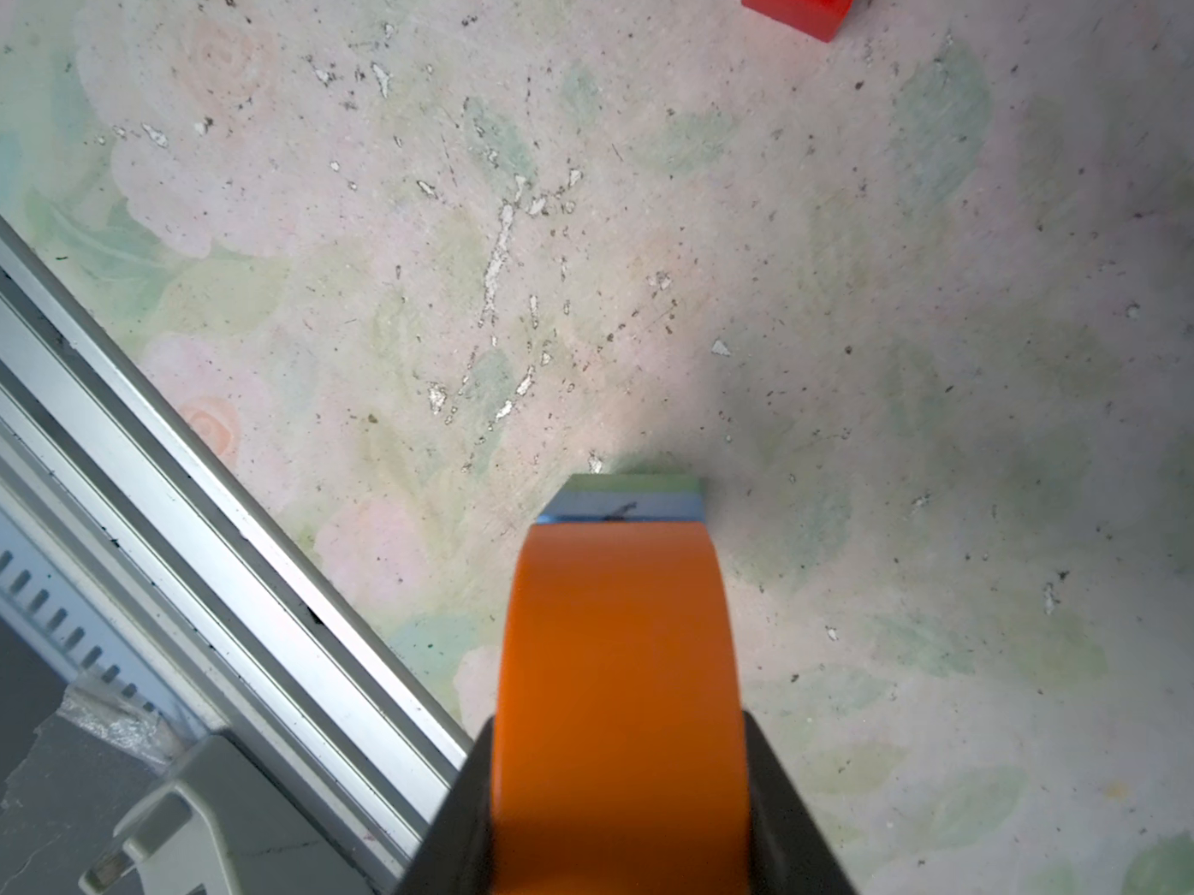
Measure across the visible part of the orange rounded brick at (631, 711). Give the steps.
Actual size: about 3.1 cm
Endpoints: (497, 711), (740, 711)
Apparent size = 740 - 497 = 243 px
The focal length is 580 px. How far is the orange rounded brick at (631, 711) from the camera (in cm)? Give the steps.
Depth = focal length * actual size / apparent size = 580 * 3.1 / 243 = 7.4 cm
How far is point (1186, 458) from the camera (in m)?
0.202
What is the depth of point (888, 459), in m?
0.212
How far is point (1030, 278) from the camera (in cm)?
19.7
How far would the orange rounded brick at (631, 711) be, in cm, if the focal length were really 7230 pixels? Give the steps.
Depth = focal length * actual size / apparent size = 7230 * 3.1 / 243 = 92.2 cm
